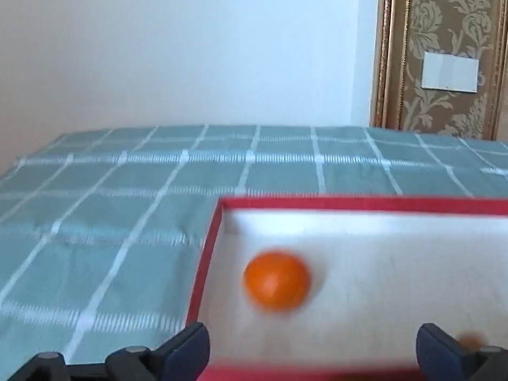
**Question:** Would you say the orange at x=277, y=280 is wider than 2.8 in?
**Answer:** No.

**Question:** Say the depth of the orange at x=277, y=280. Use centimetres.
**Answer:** 24.1 cm.

